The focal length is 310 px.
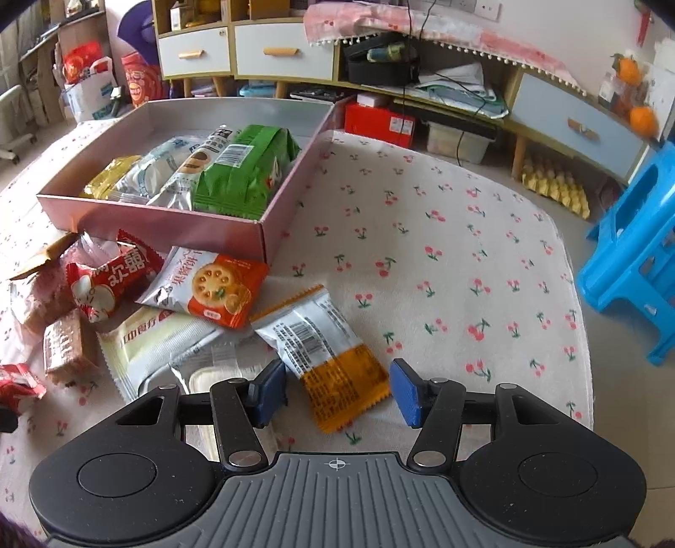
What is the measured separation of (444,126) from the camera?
829 millimetres

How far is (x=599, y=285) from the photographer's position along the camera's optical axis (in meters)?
0.576

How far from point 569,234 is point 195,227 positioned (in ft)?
3.274

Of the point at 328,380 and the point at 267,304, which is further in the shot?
the point at 267,304

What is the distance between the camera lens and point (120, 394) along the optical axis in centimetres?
14.3

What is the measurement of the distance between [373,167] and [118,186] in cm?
23.9

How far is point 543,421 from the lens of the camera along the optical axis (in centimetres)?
6.5

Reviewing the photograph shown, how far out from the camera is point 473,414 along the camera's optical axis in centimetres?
8.0

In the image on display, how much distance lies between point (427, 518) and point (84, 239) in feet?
0.863

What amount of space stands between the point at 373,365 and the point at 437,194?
183 mm

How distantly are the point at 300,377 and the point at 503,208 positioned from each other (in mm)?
246

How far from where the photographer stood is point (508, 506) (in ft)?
0.126

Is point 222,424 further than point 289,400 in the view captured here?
No

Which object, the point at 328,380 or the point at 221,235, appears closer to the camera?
the point at 328,380

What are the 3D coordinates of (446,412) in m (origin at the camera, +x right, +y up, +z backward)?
(0.028, -0.031, -0.073)

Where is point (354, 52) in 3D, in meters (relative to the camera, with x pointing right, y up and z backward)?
(0.047, 0.690, -0.721)

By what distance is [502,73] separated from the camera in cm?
70.9

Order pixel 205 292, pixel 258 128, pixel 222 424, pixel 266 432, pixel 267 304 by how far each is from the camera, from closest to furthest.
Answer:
pixel 222 424
pixel 266 432
pixel 205 292
pixel 267 304
pixel 258 128

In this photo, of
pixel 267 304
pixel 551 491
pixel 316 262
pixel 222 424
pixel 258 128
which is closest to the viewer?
pixel 551 491

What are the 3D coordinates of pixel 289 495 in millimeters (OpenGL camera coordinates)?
(-9, -36, -46)

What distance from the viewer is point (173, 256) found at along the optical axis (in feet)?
0.607

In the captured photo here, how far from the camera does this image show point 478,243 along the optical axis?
0.769 feet

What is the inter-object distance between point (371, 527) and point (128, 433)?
2.22 inches
